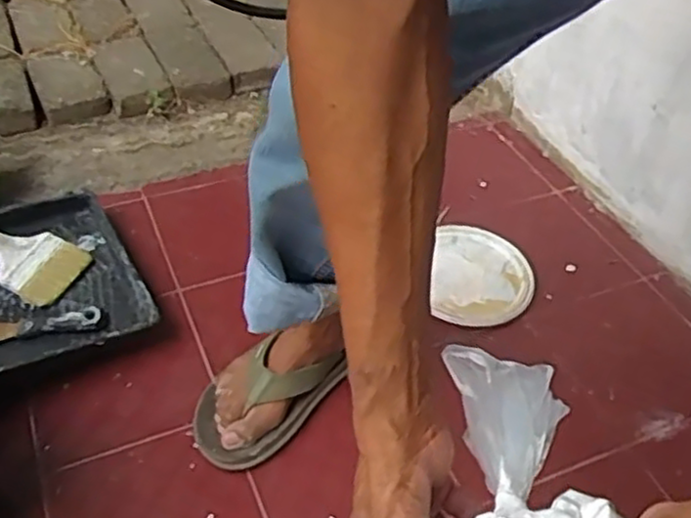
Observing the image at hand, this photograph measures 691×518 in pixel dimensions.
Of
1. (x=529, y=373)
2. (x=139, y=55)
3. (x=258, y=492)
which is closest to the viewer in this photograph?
(x=529, y=373)

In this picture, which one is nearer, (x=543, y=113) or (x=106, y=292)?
(x=106, y=292)

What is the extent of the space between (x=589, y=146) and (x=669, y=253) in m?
0.20

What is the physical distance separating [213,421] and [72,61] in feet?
2.78

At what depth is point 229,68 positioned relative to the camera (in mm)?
1351

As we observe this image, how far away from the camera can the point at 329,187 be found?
337 millimetres

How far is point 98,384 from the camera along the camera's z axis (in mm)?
850

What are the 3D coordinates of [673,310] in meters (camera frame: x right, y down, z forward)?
(0.444, 0.069, 1.008)

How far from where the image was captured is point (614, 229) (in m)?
1.12

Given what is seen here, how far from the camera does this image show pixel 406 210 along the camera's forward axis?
34.8 centimetres

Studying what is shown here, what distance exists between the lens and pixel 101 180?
112.6 cm

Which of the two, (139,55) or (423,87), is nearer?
(423,87)

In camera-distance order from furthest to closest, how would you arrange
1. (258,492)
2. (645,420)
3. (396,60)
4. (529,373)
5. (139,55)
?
1. (139,55)
2. (645,420)
3. (258,492)
4. (529,373)
5. (396,60)

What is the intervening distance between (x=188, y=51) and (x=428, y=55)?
45.51 inches

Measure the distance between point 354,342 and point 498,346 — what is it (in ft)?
1.97

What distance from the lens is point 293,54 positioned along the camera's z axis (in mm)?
322

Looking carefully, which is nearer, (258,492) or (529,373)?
(529,373)

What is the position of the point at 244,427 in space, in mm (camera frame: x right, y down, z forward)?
(-108, 180, 787)

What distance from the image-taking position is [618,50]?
3.495 ft

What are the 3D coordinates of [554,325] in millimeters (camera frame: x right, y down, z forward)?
(271, 86, 961)

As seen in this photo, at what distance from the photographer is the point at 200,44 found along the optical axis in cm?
142.1

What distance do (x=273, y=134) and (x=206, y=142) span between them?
30.20 inches

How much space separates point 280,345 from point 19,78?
2.609 ft
